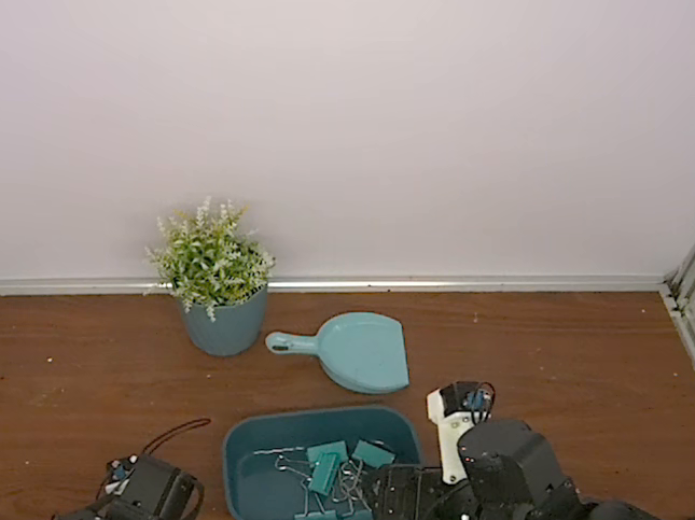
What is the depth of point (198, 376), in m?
1.143
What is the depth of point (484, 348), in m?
1.163
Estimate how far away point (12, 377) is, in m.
1.138
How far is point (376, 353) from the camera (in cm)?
114.7
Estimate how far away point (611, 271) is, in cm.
125.9
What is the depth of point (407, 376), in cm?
111.9
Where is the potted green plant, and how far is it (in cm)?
(208, 256), 102.9 cm
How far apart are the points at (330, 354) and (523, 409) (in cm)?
28.2
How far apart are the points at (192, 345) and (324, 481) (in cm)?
30.7
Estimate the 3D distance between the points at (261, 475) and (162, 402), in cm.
17.7
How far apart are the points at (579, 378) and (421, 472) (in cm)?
52.6
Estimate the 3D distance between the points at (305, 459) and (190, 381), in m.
0.216
